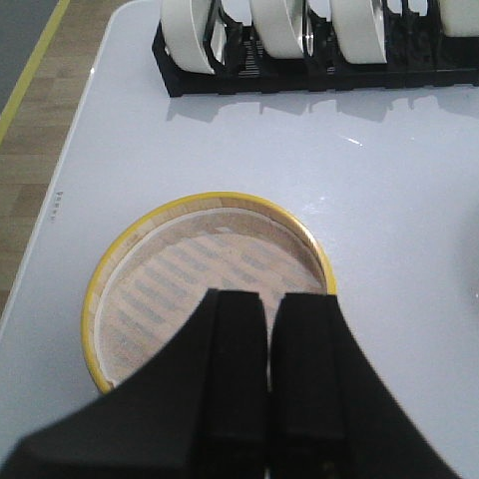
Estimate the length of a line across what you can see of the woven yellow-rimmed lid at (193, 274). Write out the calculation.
Real span ≈ 21.0 cm
Edges: (82, 318), (307, 231)
Apparent span = √((307 - 82)² + (318 - 231)²) = 241 px
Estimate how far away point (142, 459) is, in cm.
6.0
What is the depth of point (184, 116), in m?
0.63
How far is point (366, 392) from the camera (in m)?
0.08
